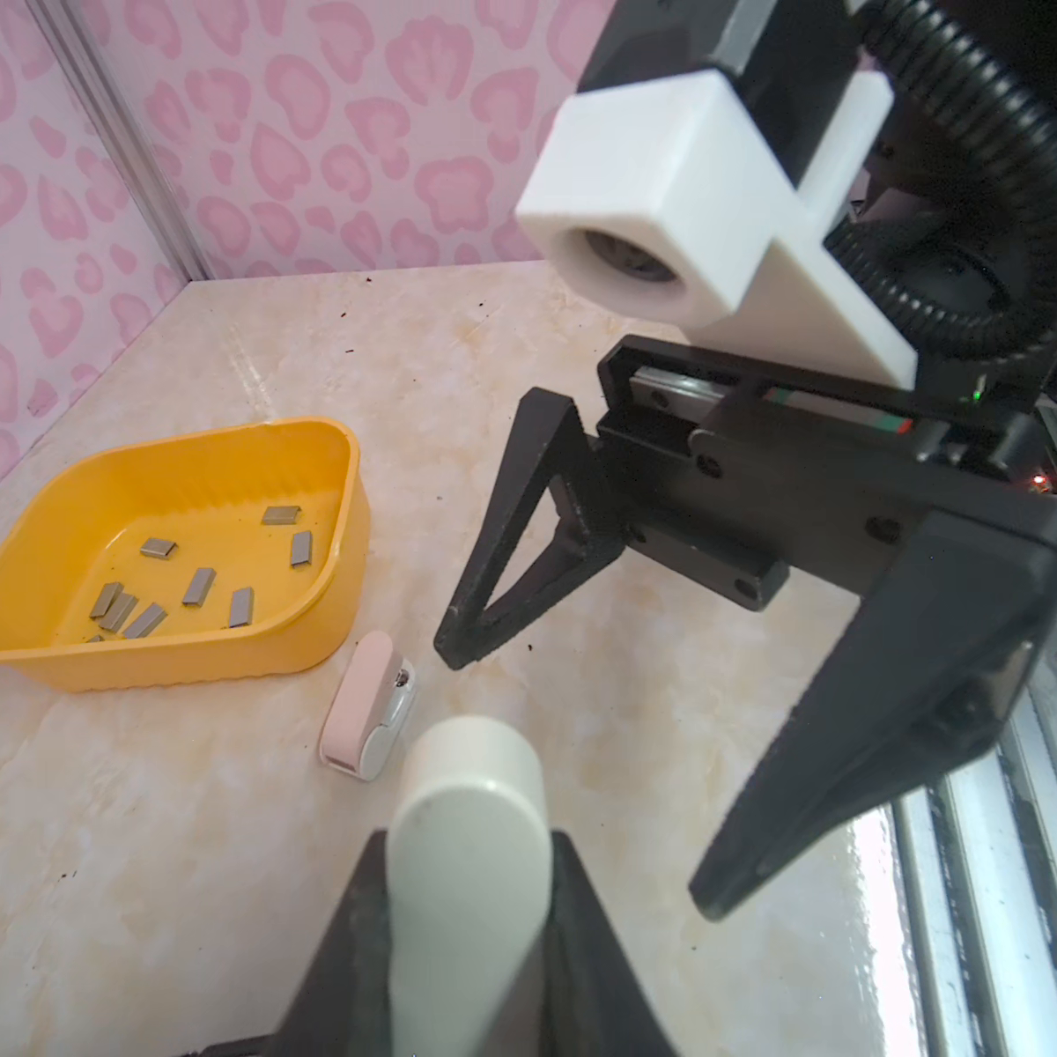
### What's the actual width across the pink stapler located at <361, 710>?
42mm

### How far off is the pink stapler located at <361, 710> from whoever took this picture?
300mm

